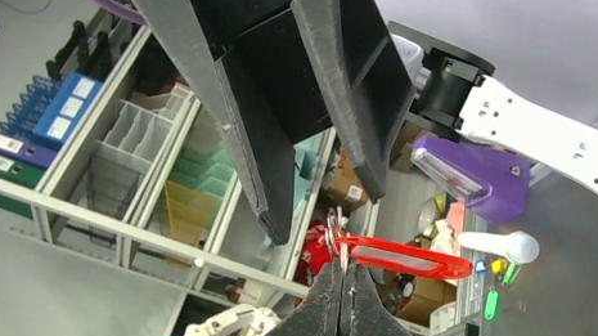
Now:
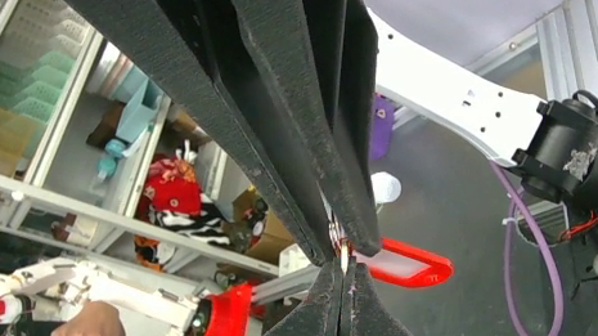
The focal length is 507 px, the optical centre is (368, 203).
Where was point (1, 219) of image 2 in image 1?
[188, 283]
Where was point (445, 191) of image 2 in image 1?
[587, 249]
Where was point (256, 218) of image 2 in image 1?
[406, 279]
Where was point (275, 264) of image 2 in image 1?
[426, 326]
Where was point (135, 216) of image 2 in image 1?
[294, 279]
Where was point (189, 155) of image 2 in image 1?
[341, 220]
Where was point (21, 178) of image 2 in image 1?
[202, 247]
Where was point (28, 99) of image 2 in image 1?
[209, 179]
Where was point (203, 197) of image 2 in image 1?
hidden
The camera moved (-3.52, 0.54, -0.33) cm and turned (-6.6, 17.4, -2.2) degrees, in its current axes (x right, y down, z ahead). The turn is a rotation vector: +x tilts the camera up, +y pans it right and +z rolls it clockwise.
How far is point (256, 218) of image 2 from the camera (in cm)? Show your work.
Same point in image 1: (406, 279)
Lens distortion: small
With the camera's turn undone = (406, 279) rotated by (6.6, -17.4, 2.2) degrees = (248, 219)
Parallax in x = 248 - 256 = -8 px, too small to triangulate
Estimated depth: about 231.8 cm
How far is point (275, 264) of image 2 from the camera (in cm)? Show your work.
Same point in image 1: (426, 326)
Lens distortion: small
With the camera's turn undone = (426, 326) rotated by (6.6, -17.4, 2.2) degrees = (267, 265)
Parallax in x = 267 - 275 = -8 px, too small to triangulate
Estimated depth: about 228.9 cm
